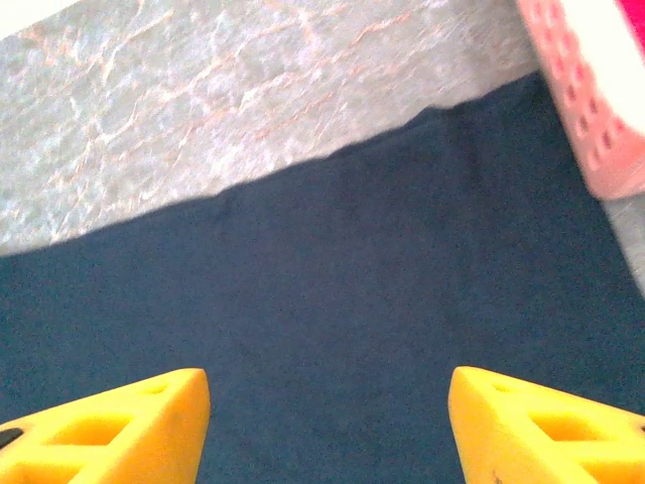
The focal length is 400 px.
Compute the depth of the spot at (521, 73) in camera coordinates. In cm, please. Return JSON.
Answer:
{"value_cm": 19.6}
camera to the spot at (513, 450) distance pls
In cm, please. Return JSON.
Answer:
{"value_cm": 6.4}
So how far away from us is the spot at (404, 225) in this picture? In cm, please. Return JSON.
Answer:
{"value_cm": 20.0}
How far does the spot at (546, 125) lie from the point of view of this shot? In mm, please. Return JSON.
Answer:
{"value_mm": 187}
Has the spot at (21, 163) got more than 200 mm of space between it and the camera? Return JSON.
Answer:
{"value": true}
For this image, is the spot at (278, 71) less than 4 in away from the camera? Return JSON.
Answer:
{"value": false}
